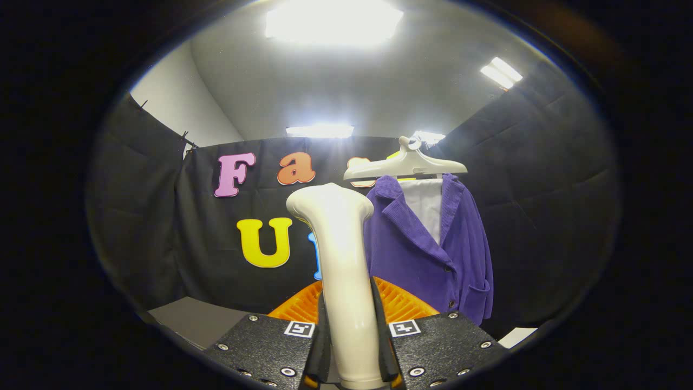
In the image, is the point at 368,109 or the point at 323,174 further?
the point at 368,109

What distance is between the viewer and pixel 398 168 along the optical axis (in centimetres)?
45.9

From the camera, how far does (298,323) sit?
0.063m

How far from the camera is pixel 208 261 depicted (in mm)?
660

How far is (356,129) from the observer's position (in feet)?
8.772

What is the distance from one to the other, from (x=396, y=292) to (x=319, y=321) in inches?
2.28

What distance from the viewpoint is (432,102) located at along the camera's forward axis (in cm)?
190.9

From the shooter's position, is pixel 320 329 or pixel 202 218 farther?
pixel 202 218

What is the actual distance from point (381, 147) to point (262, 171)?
83.1 cm

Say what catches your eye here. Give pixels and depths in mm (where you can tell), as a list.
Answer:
- purple jacket [438,254]: 336 mm
- cream-white garment steamer [341,254]: 114 mm
- pale plastic hanger [406,165]

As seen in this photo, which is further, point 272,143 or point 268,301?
point 272,143

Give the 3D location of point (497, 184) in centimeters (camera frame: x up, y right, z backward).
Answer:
(9.8, 73.7, -66.5)

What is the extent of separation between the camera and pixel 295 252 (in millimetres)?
843

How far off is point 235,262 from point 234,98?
1983 millimetres

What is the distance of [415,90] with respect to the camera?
66.90 inches

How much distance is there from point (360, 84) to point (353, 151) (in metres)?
1.268

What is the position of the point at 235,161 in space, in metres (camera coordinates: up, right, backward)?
(0.286, -0.704, -0.891)

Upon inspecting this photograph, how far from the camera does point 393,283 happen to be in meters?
0.335
